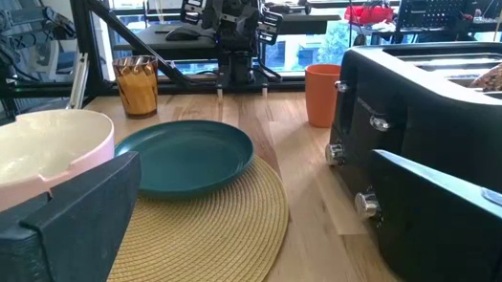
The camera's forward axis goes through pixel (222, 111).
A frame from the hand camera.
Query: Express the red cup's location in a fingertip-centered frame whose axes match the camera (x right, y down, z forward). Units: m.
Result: 0.146, -0.079, 0.409
